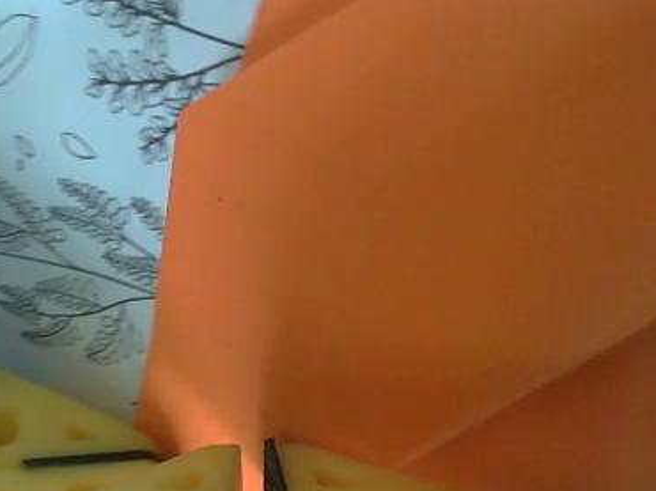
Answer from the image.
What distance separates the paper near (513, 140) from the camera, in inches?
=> Approximately 2.5 inches.
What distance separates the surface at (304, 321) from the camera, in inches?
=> Approximately 3.3 inches.
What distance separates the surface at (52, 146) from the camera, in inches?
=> Approximately 4.2 inches.
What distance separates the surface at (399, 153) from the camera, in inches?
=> Approximately 2.7 inches.
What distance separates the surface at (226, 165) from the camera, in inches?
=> Approximately 3.3 inches.
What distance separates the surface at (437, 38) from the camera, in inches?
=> Approximately 2.5 inches.
